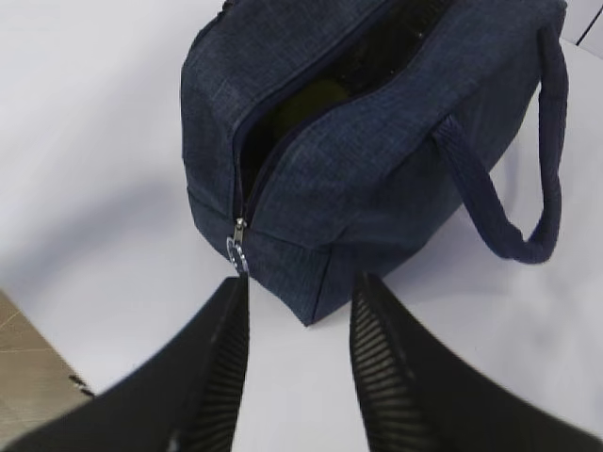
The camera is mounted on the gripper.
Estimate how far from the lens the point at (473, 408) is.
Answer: 6.5cm
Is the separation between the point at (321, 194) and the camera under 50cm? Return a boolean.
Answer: true
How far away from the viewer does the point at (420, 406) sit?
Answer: 6.6cm
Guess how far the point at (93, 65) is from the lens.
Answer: 45.6cm
